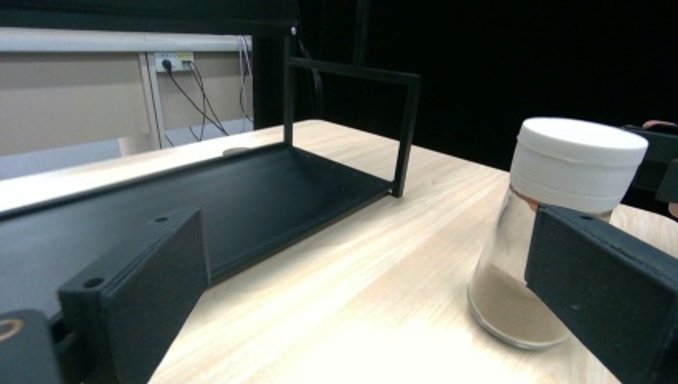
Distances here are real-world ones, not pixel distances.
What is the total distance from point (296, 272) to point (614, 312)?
21.2cm

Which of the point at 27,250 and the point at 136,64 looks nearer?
the point at 27,250

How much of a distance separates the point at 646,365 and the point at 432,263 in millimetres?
217

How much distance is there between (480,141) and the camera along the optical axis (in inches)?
43.25

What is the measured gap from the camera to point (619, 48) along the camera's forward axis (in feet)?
2.714

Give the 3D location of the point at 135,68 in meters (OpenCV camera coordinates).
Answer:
(-0.847, -0.519, 1.436)

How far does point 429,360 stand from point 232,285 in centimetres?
13.8

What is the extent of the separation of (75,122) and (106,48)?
0.312m

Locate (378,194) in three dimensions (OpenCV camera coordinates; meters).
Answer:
(0.041, 0.002, 0.367)

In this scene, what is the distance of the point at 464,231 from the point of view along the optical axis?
0.331 meters

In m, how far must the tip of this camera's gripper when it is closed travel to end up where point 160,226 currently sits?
0.061

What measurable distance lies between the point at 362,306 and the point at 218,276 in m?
0.100

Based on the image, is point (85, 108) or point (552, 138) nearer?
point (552, 138)

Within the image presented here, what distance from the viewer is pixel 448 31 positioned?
1.096 m

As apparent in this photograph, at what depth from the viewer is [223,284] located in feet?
0.810

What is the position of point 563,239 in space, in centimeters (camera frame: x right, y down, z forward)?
(5.6, 1.1, 8.5)

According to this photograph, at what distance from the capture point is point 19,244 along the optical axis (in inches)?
10.49

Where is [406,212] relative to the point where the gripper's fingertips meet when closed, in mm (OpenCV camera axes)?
(61, 12, 247)

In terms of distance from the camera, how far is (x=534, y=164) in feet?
0.562

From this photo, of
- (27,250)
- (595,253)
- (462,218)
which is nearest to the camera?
(595,253)

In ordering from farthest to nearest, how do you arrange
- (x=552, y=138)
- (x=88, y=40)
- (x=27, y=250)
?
(x=88, y=40), (x=27, y=250), (x=552, y=138)

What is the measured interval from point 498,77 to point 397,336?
101.8 centimetres

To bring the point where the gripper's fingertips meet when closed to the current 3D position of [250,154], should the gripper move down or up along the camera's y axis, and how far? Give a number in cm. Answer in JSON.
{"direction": "up", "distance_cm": 5.8}

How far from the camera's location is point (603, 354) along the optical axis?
75 mm

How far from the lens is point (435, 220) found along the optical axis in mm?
347

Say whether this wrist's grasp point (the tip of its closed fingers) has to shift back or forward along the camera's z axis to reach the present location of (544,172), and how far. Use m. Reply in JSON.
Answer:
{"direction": "forward", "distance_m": 0.054}

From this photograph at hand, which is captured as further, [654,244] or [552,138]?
[654,244]
